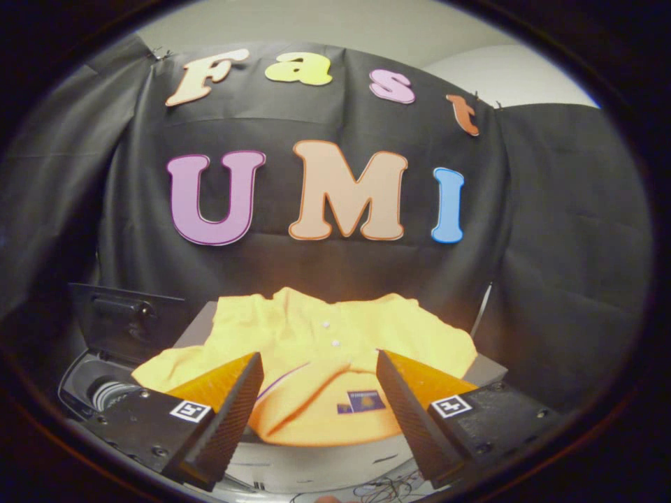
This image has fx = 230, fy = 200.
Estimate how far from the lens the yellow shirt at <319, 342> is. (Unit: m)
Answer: about 0.230 m
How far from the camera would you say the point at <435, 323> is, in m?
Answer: about 0.250 m
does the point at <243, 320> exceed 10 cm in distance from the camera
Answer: yes
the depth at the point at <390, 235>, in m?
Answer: about 0.663 m
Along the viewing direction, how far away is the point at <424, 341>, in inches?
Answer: about 8.6 in
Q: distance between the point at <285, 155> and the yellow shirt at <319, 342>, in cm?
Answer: about 53.8 cm
